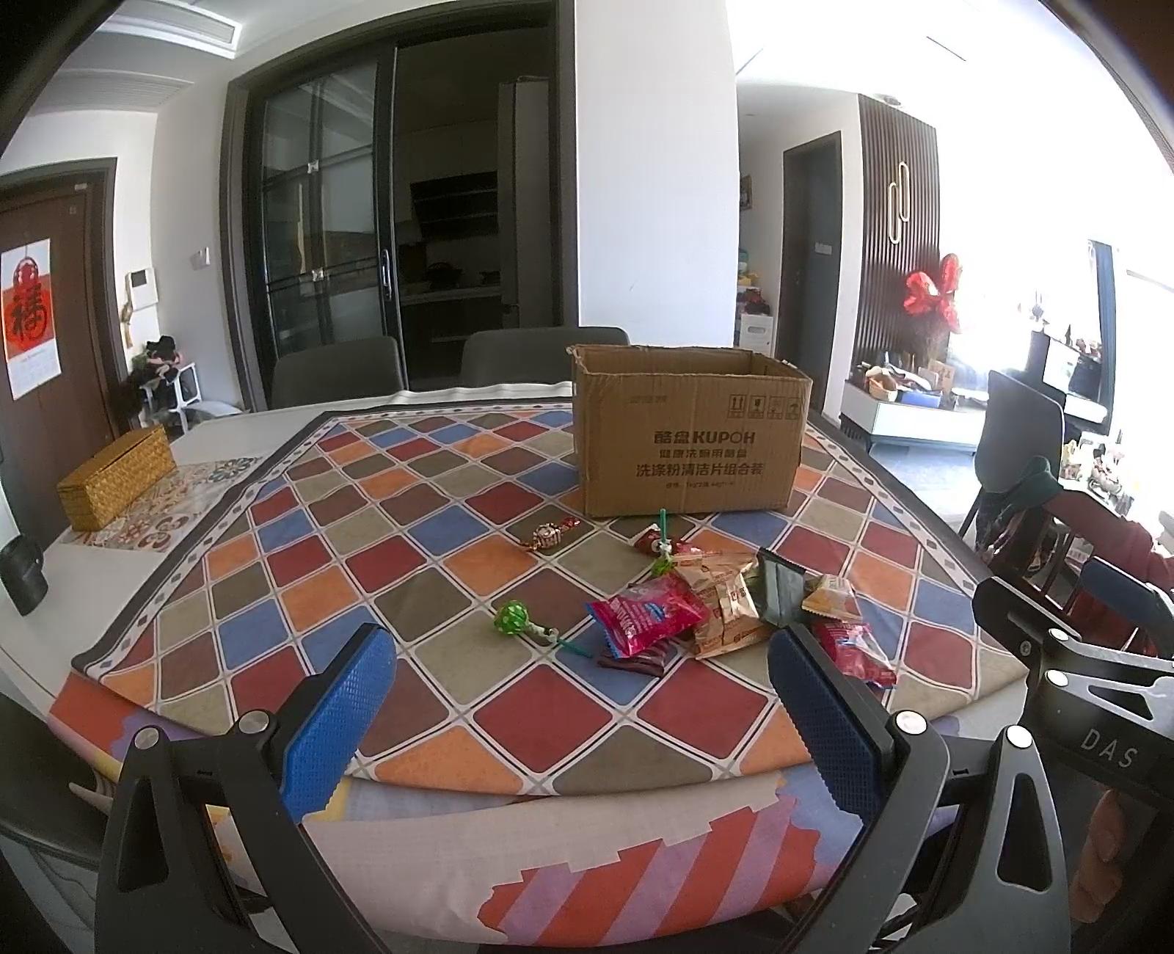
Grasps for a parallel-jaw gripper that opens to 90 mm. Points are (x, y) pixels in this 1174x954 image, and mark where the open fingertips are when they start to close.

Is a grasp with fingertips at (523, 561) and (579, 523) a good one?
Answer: No

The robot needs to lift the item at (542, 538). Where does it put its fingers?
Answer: [[531, 529], [574, 553]]

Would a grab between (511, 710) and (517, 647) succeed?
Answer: No

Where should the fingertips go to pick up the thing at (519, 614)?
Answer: [[516, 644], [532, 611]]

